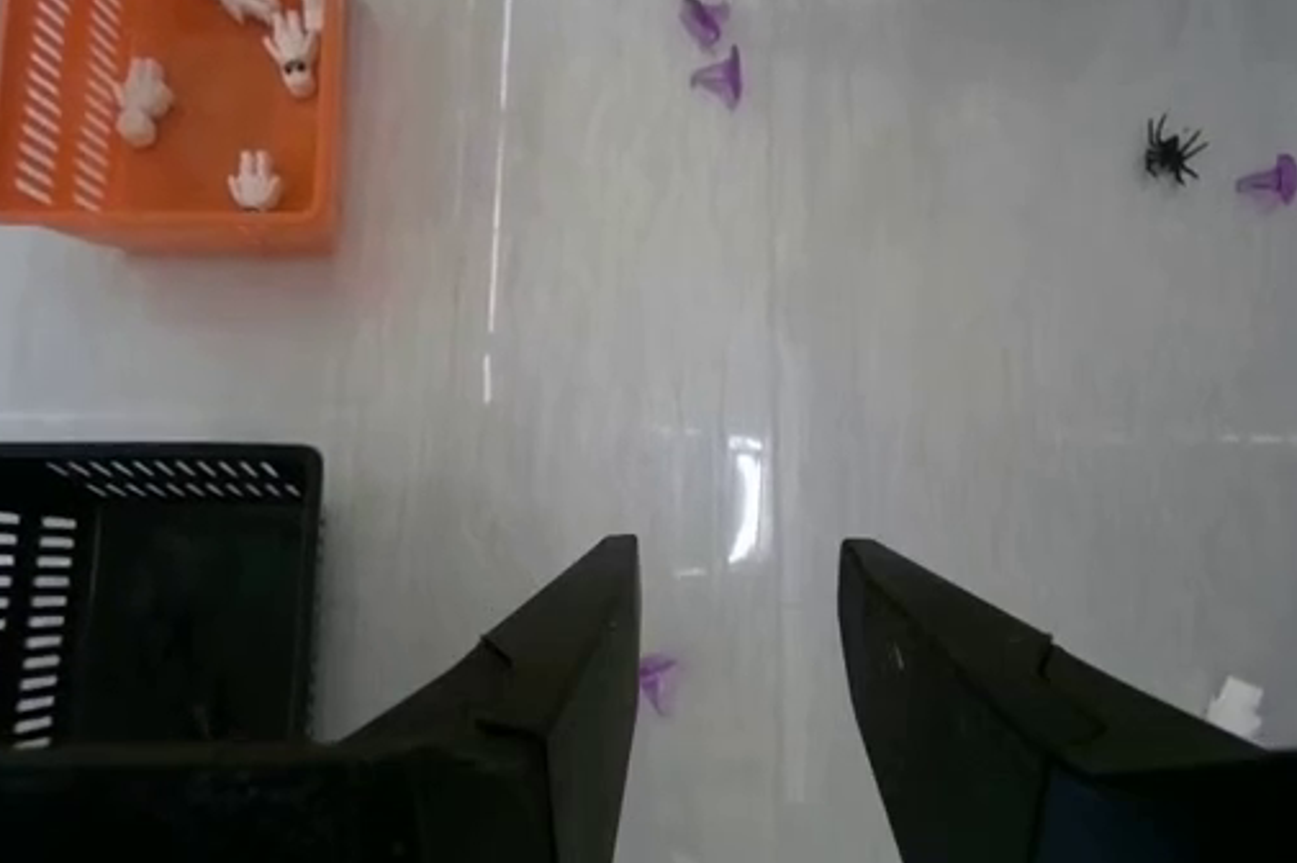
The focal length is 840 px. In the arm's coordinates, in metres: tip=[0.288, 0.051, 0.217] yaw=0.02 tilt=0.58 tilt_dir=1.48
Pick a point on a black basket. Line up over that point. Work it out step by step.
Black basket: at (121, 622)
Where the gripper would land: (658, 605)
Offset right in the image: about -0.197 m
Offset up in the image: about -0.005 m
Image right, in the arm's axes = (cos(yaw), sin(yaw)) = (cos(0.02), sin(0.02)) = (1.000, 0.020)
Image up, in the arm's axes = (-sin(yaw), cos(yaw)) = (-0.020, 1.000)
Move = offset right * image right + offset up * image up = -0.197 * (1.000, 0.020) + (-0.005) * (-0.020, 1.000) = (-0.197, -0.009) m
New position = tip + move = (0.288, 0.051) + (-0.197, -0.009) = (0.091, 0.042) m
Distance to move = sqrt((-0.197)^2 + (-0.009)^2) = 0.197 m
Lined up to begin with (within 0.02 m)? 0.197 >= 0.02, so no
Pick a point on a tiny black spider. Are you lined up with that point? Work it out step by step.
Tiny black spider: at (1169, 152)
Where the gripper would land: (658, 605)
Offset right in the image: about 0.238 m
Offset up in the image: about 0.203 m
Image right, in the arm's axes = (cos(yaw), sin(yaw)) = (cos(0.02), sin(0.02)) = (1.000, 0.020)
Image up, in the arm's axes = (-sin(yaw), cos(yaw)) = (-0.020, 1.000)
Move = offset right * image right + offset up * image up = 0.238 * (1.000, 0.020) + 0.203 * (-0.020, 1.000) = (0.234, 0.208) m
New position = tip + move = (0.288, 0.051) + (0.234, 0.208) = (0.522, 0.259) m
Distance to move = sqrt(0.234^2 + 0.208^2) = 0.313 m
Lined up (within 0.02 m)? 0.313 >= 0.02, so no
